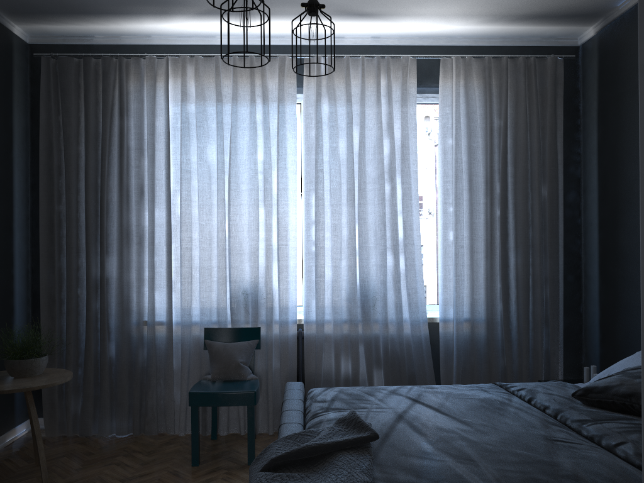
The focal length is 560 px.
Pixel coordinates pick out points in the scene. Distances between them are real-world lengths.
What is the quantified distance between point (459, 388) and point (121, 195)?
270 centimetres

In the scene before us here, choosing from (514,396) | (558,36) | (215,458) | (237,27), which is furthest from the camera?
(558,36)

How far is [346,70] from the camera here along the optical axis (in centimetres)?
409

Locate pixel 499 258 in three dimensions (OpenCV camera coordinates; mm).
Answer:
(1327, 58, 4164)

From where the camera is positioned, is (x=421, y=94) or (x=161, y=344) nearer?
(x=161, y=344)

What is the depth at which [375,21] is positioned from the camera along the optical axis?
4031 millimetres

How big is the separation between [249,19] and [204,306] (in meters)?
2.20

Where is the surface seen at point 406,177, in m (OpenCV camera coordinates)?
(0.62, -0.53, 4.09)

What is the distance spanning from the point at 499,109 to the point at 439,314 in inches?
63.0

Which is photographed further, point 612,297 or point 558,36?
point 558,36

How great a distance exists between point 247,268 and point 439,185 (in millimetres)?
1554

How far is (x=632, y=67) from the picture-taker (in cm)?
372

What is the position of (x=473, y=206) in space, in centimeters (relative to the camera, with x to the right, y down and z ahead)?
(112, -32, 412)

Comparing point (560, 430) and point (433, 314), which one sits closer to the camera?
point (560, 430)

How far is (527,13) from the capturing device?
3.92m

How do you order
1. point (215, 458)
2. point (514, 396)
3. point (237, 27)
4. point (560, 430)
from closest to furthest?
point (560, 430)
point (237, 27)
point (514, 396)
point (215, 458)

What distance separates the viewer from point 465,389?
9.71ft

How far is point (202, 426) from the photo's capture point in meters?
4.05

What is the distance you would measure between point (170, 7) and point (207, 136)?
883 mm

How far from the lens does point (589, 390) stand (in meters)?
2.53

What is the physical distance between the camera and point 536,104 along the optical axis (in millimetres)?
4127

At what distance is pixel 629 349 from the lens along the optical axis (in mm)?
3777

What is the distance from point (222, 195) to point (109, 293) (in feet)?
3.64
